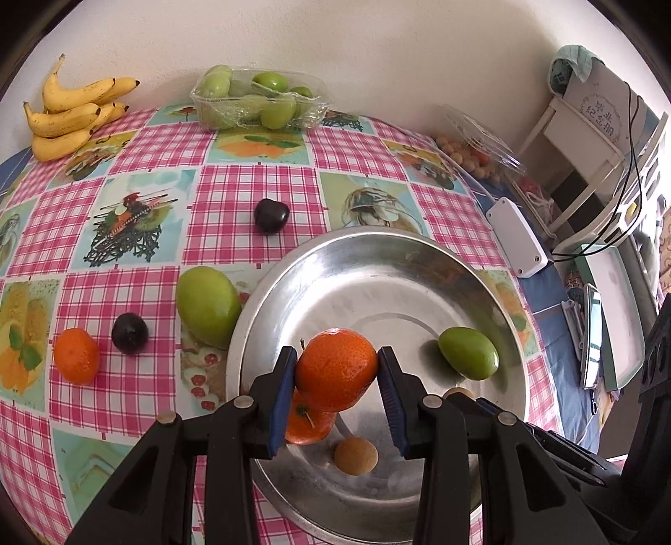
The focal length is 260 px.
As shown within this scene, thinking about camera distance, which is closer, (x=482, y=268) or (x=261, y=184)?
(x=261, y=184)

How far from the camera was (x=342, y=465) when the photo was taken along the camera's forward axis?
12.4 cm

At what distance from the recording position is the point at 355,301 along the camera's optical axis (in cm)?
19.6

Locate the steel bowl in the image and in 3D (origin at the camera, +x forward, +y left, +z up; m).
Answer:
(294, 268), at (0.161, 0.025, 0.012)

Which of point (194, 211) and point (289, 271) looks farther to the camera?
point (194, 211)

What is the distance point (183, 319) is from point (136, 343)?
3.9cm

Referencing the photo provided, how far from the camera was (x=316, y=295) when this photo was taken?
184 millimetres

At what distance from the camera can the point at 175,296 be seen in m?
0.158

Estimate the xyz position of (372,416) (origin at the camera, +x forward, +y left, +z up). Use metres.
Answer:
(0.158, -0.026, -0.087)

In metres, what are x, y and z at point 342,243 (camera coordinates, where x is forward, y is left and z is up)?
(0.183, -0.006, 0.032)

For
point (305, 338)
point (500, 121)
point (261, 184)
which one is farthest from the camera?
point (500, 121)

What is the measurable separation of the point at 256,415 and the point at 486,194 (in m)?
0.420

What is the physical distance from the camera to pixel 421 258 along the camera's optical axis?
0.692 feet

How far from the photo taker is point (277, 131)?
0.943 feet

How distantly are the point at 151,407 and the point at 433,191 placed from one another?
376 mm

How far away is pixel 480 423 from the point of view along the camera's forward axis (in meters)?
0.068

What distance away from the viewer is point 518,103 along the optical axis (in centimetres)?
35.5

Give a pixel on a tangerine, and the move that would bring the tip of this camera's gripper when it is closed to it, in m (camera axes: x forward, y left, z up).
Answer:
[336,369], offset (-0.030, -0.001, 0.002)

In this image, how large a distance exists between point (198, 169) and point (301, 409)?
24.2 centimetres
